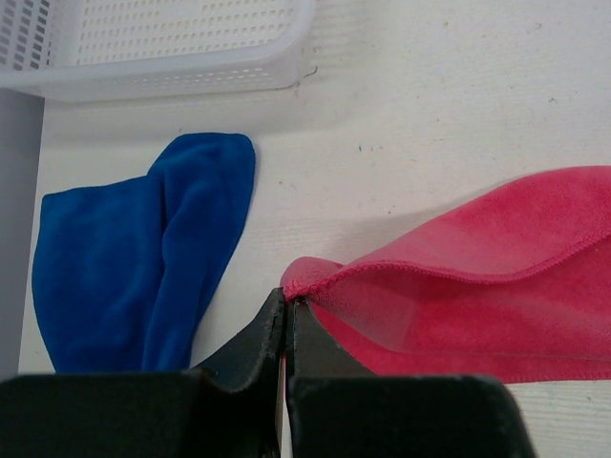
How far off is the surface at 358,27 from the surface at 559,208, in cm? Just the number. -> 23.6
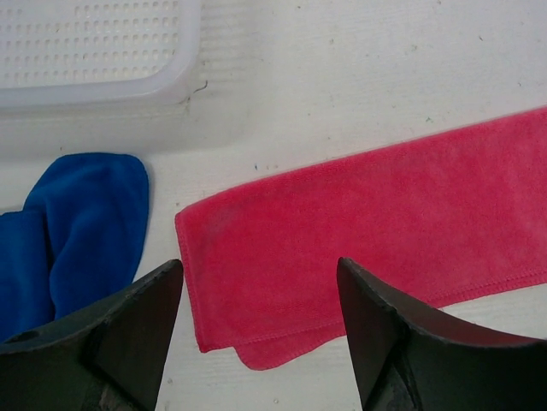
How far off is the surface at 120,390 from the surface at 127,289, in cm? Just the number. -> 3.0
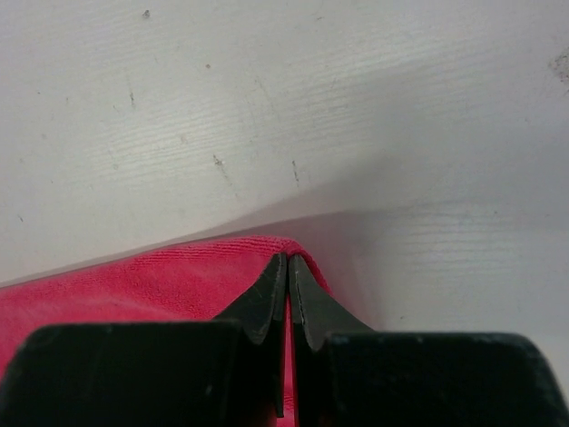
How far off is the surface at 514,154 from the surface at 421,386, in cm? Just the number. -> 15.9
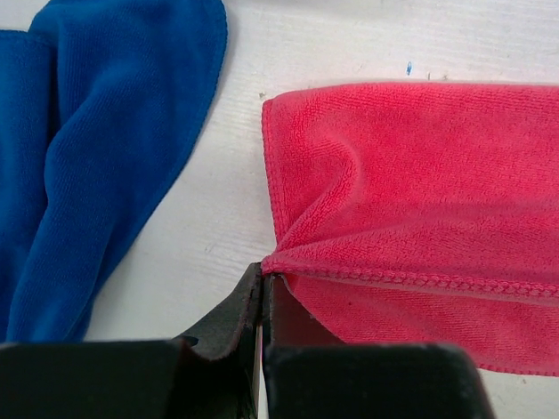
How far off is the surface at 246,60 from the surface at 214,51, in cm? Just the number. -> 1.7
